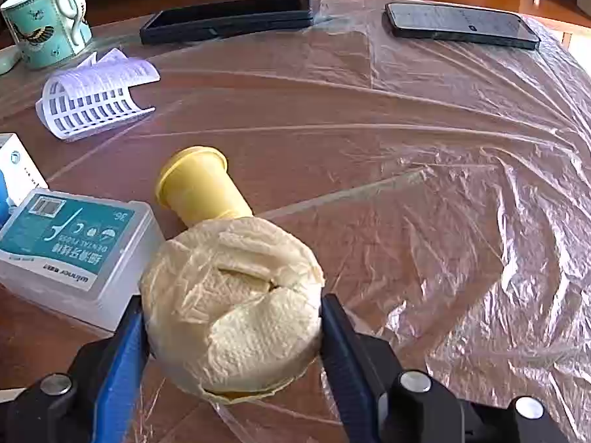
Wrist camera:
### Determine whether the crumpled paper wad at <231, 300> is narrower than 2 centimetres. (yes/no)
no

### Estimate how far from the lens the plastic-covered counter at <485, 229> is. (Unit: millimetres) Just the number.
163

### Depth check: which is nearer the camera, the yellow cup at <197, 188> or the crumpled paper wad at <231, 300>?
crumpled paper wad

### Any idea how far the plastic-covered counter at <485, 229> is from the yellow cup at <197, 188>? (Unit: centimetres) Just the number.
13.4

